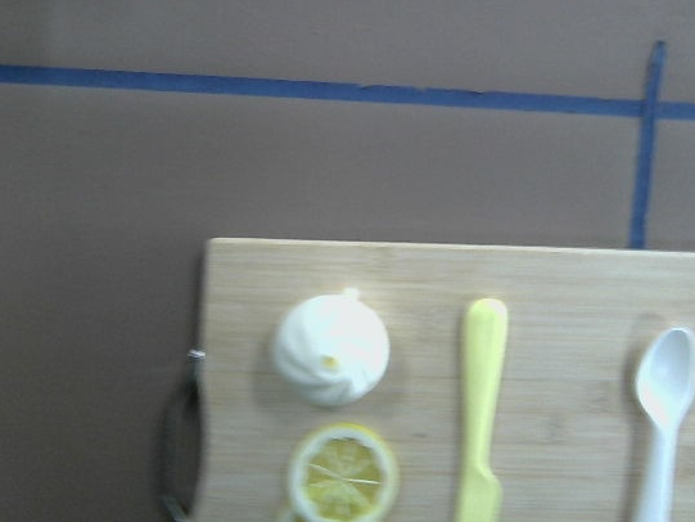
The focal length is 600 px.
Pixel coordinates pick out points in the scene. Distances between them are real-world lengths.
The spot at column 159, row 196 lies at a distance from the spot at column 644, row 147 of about 276 mm.
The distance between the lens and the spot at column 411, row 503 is 332 mm.
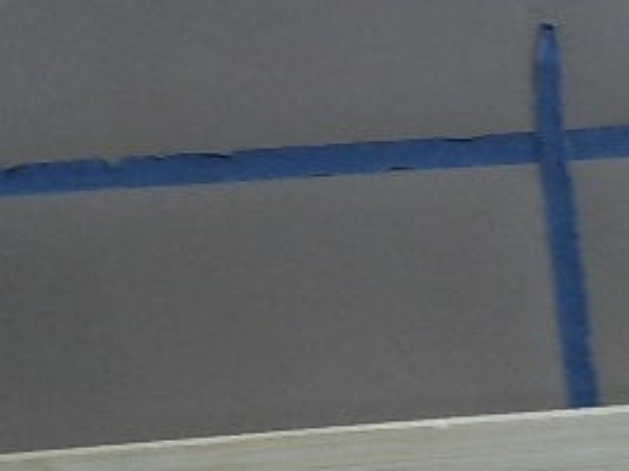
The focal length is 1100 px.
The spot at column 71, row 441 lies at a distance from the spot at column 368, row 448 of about 87 mm.
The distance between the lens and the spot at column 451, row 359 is 324 mm.
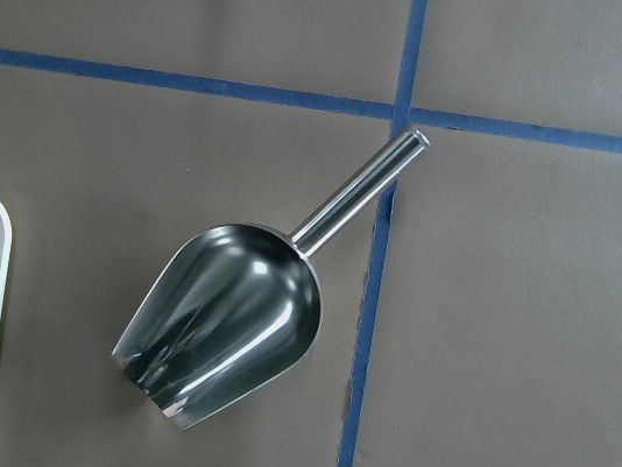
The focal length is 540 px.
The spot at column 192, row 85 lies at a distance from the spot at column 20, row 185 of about 135 mm.
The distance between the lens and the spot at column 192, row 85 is 358 mm.
